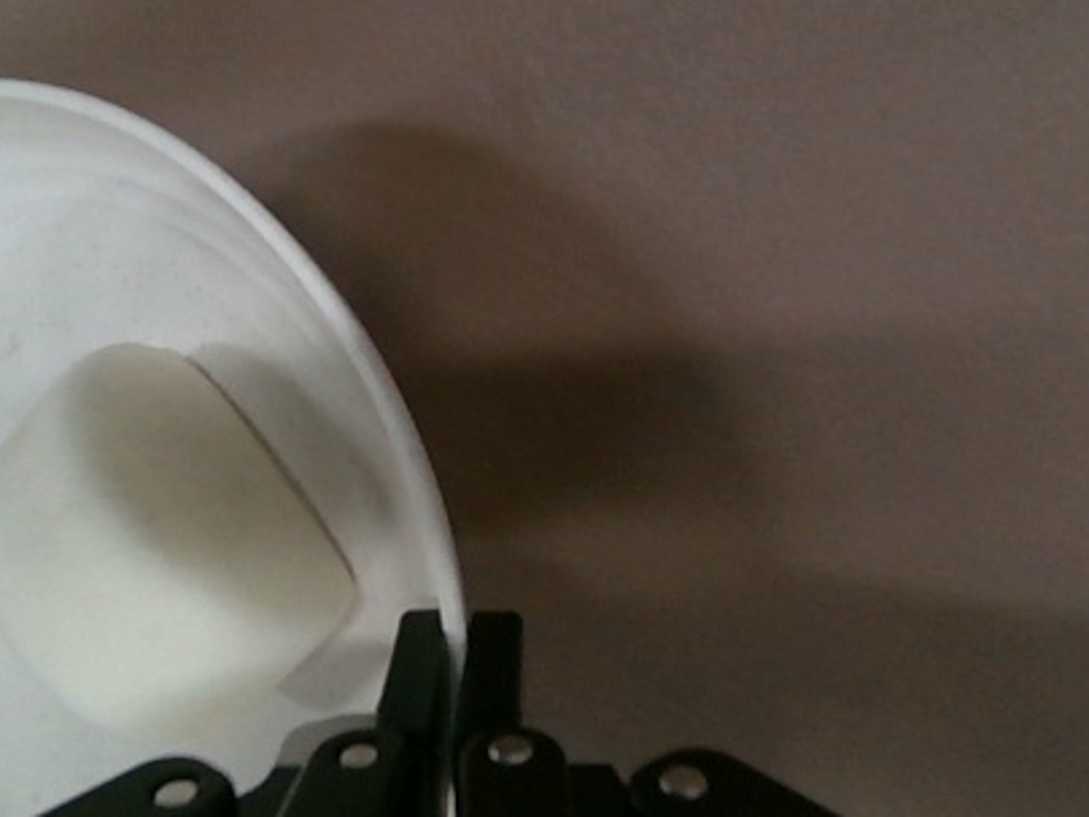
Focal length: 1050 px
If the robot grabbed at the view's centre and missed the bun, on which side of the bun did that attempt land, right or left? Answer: right
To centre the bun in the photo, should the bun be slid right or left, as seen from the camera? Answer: right
